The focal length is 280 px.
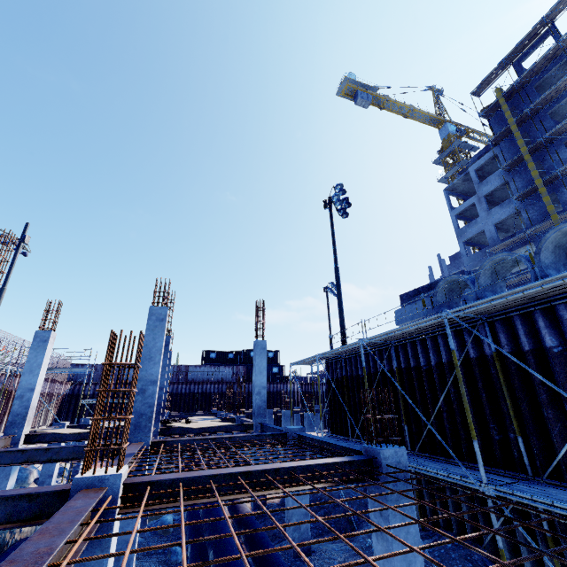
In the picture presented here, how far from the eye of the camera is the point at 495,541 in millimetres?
7480

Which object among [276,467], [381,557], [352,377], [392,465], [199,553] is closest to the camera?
[381,557]

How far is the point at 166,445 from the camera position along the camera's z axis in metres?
8.70

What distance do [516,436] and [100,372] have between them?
40978 mm

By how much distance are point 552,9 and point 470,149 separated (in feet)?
83.1

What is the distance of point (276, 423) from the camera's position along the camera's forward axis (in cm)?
3784

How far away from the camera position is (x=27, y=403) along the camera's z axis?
1157 centimetres

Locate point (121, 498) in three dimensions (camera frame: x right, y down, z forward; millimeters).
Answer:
(-2304, 3061, 4039)

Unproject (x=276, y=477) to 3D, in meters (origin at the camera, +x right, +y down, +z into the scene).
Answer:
(-0.11, 3.27, 4.77)

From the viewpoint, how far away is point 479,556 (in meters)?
7.48

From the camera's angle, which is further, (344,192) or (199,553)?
(344,192)

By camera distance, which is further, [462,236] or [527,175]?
[462,236]

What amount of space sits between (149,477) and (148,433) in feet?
15.5

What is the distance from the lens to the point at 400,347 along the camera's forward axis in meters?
11.3

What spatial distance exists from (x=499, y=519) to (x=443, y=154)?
196 feet

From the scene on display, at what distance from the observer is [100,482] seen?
3955mm

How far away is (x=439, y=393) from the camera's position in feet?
30.9

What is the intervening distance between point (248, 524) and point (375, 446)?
6.51m

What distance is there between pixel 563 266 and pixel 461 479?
20.9 ft

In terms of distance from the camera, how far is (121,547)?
737 cm

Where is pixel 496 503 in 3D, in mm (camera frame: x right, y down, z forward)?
(5607, 5794, 7461)

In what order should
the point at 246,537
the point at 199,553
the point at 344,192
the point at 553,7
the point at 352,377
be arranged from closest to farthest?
1. the point at 199,553
2. the point at 246,537
3. the point at 352,377
4. the point at 344,192
5. the point at 553,7

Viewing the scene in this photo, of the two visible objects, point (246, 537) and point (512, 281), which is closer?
point (246, 537)
